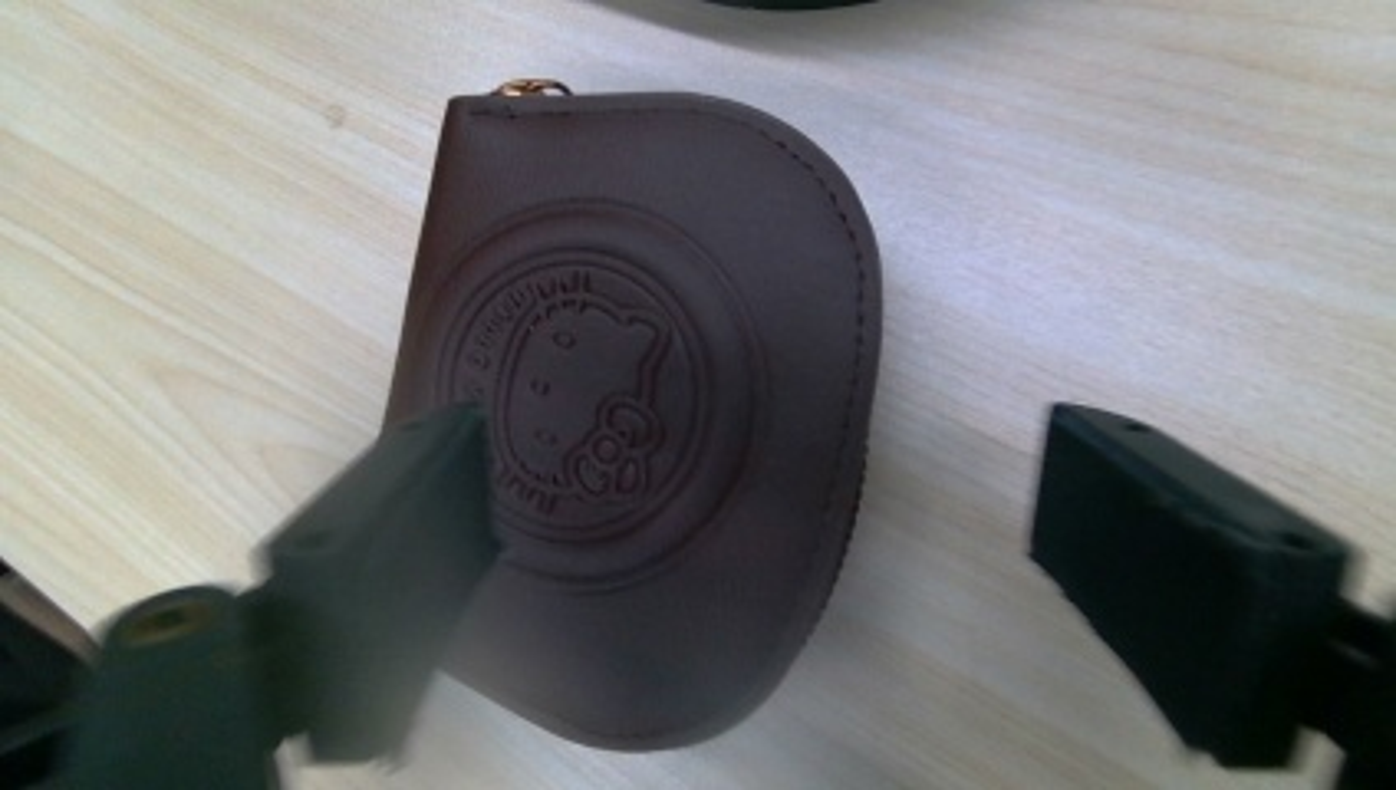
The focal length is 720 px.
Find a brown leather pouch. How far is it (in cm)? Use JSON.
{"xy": [646, 297], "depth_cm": 11.6}
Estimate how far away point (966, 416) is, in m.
0.128
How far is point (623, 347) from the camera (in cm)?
11.7
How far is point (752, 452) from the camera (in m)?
0.112
